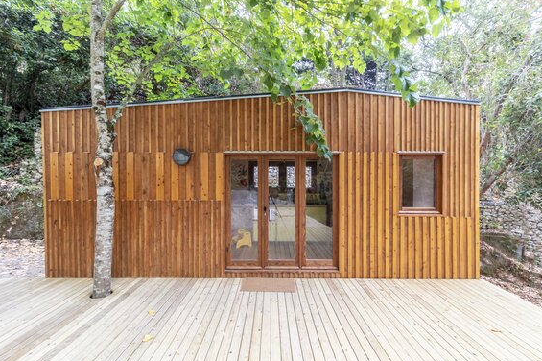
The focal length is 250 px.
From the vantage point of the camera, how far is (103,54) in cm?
317

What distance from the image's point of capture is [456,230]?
391 centimetres

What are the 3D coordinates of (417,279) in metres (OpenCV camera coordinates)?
(2.22, 1.51, 3.84)

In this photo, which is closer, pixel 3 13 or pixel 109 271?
pixel 109 271

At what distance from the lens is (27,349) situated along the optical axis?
2.14m

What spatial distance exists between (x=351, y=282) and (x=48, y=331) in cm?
360

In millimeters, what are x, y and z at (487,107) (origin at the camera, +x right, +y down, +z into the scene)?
(5404, -1831, 6333)

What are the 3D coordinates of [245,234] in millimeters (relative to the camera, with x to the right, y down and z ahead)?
(-415, 861, 3971)

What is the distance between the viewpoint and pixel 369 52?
295cm

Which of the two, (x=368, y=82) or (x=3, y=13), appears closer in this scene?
(x=3, y=13)

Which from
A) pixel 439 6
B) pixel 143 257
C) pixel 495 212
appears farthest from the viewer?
pixel 495 212

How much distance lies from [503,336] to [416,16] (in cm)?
316

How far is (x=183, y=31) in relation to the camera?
4.72 m

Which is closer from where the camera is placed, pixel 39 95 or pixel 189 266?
pixel 189 266

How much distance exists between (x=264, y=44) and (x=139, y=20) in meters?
2.21

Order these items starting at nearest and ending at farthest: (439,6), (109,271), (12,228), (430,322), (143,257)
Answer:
(439,6) < (430,322) < (109,271) < (143,257) < (12,228)

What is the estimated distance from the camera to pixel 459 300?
3191 millimetres

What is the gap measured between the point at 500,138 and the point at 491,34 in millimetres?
2668

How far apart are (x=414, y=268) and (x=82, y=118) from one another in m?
5.61

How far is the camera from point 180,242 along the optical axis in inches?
152

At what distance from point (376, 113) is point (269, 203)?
2.16 m

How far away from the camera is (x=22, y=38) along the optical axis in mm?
6589

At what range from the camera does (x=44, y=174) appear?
380 centimetres
